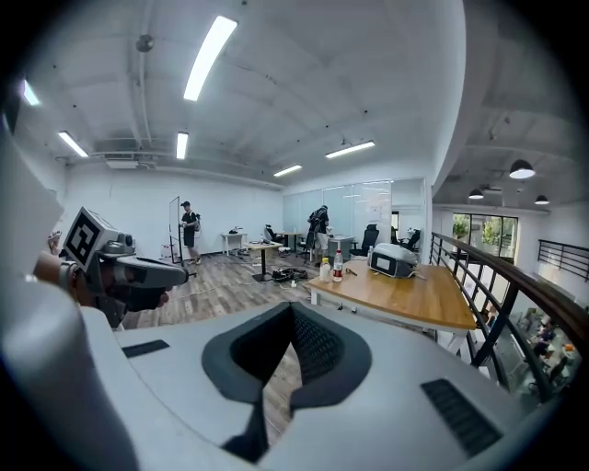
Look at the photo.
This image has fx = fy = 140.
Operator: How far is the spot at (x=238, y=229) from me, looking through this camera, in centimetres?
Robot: That's 513.8 centimetres.
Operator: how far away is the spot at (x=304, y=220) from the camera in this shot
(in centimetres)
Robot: It's 550.0 centimetres away.
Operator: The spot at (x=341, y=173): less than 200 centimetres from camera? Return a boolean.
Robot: False
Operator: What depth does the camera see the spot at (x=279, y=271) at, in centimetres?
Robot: Looks like 284.6 centimetres.
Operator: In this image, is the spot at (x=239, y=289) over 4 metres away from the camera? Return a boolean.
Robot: False
